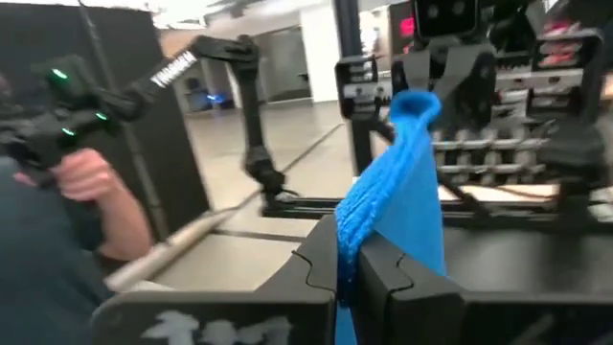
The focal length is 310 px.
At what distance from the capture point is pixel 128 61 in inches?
83.97

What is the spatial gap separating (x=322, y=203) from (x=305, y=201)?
4.6 cm

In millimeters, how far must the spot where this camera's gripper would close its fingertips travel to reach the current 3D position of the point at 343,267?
24

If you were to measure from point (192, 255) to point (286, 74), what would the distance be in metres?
3.630

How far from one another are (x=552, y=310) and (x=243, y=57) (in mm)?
662

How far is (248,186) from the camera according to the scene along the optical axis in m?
3.175

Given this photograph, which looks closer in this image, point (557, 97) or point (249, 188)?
point (557, 97)

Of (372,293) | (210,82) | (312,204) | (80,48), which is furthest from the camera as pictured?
(210,82)

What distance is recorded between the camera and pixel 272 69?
5.028 m

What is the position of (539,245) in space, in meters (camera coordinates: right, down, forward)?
(0.386, 0.118, 0.510)

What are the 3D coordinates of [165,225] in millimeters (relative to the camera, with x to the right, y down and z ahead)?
(-1111, 400, 2417)

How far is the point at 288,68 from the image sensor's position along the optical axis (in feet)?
16.441

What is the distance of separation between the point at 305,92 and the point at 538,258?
487.9cm

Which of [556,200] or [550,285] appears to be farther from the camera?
[556,200]

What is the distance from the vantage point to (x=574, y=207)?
1.767 feet

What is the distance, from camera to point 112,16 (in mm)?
2020

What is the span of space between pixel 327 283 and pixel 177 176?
8.743ft

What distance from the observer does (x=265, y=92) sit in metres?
5.151

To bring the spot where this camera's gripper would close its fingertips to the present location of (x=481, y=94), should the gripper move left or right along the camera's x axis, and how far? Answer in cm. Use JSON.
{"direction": "right", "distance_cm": 11.7}

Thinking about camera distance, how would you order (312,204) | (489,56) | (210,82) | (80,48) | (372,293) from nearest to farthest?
1. (372,293)
2. (489,56)
3. (312,204)
4. (80,48)
5. (210,82)

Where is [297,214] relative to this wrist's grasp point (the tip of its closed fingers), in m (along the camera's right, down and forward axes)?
(-0.034, 0.074, 0.617)

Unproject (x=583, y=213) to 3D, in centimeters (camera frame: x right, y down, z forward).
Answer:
(48.2, 6.7, 53.5)

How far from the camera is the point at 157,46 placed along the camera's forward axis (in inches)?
91.84

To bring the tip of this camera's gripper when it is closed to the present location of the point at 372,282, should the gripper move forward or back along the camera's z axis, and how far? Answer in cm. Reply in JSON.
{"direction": "back", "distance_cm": 4.0}

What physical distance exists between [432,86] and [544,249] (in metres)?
0.455

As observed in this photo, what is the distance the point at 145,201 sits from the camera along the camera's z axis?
7.467 ft

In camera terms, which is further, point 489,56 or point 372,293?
point 489,56
